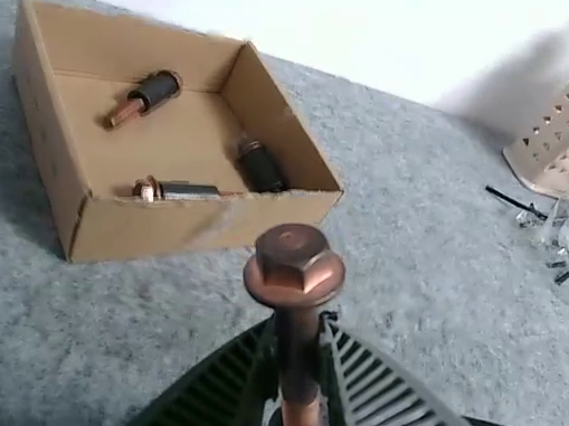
the cardboard box distance from lens (cm) = 26.0
dist the copper hex-head bolt at (293, 285) to the cardboard box at (186, 228) (cm) = 17.4
the cardboard box breadth (cm) = 15.4
